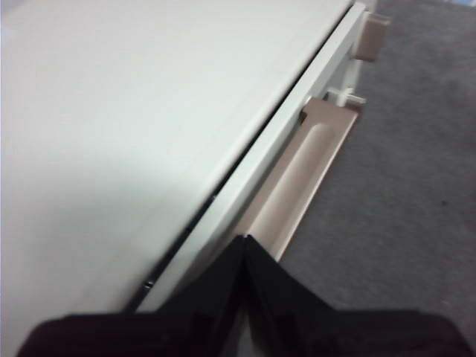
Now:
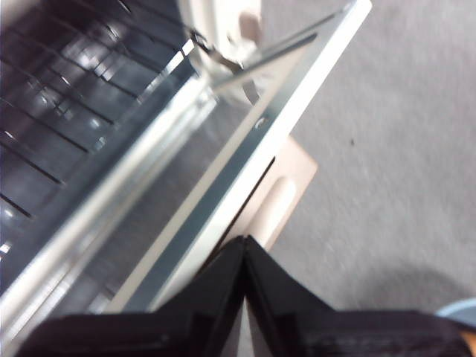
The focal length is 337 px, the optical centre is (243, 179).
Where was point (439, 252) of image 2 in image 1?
out of view
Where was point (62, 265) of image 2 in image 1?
hidden
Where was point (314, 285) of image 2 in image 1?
hidden
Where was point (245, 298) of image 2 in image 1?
on the gripper
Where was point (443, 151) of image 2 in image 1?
out of view
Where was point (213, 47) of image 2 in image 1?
moved
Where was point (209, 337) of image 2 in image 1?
on the gripper
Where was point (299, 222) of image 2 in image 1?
[412, 282]
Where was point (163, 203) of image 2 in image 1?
hidden
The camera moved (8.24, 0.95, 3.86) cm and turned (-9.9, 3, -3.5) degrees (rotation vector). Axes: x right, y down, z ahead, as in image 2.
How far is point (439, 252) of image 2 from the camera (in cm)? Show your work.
Same point in image 1: out of view, so can't triangulate
Depth by eye ≈ 26.8 cm
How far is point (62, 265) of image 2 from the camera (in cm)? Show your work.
Same point in image 1: hidden, so can't triangulate
Depth by eye ≈ 22.1 cm
